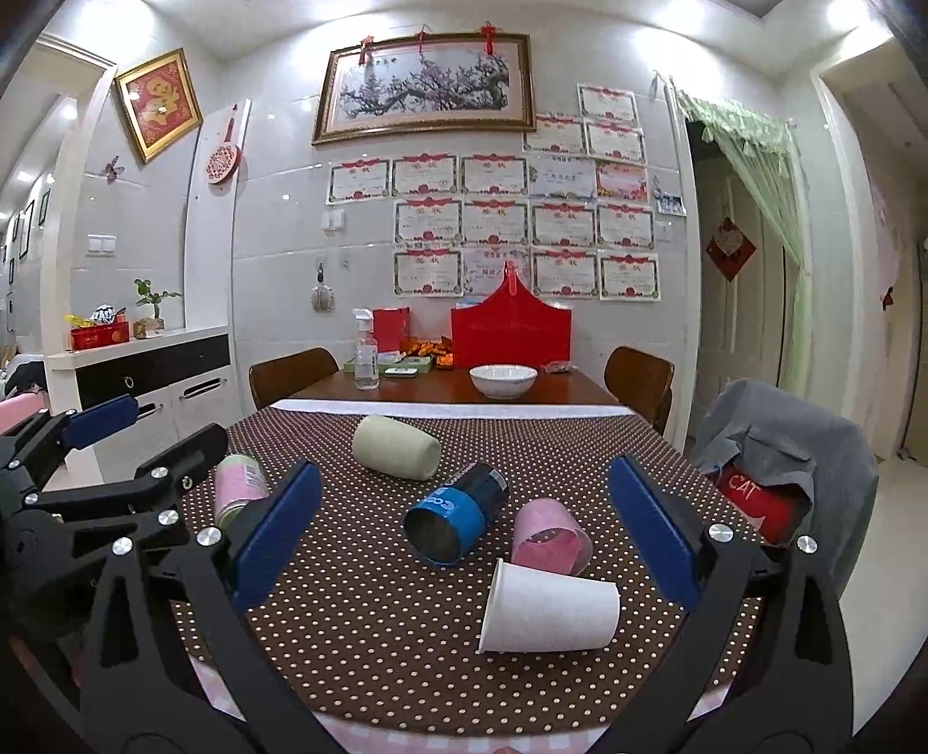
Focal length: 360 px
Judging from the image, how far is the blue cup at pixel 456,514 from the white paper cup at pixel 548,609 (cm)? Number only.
13.4

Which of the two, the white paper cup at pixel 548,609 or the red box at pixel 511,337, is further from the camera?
red box

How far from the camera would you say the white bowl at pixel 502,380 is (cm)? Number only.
83.1

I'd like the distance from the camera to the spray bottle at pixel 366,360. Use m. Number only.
0.951

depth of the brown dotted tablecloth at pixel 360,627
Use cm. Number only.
21.3

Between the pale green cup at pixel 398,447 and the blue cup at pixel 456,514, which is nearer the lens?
blue cup

